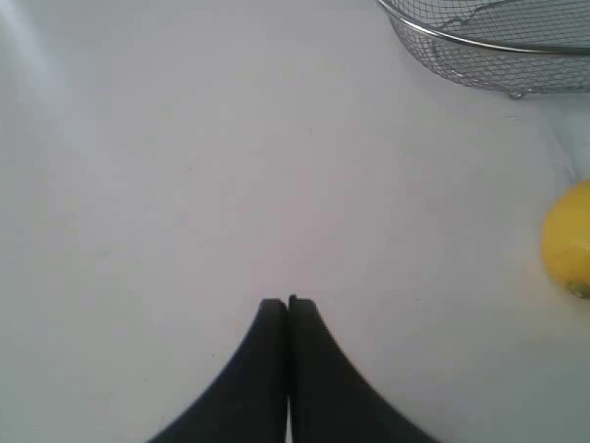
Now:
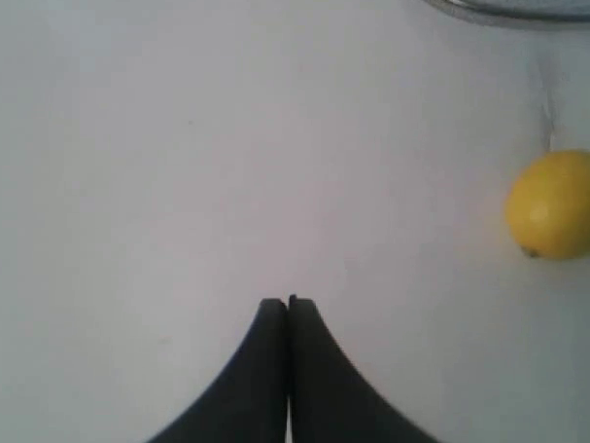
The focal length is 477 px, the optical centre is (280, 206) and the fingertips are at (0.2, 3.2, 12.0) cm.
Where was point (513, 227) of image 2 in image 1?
[548, 259]
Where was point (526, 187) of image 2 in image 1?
[562, 215]
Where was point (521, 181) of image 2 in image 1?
[555, 209]
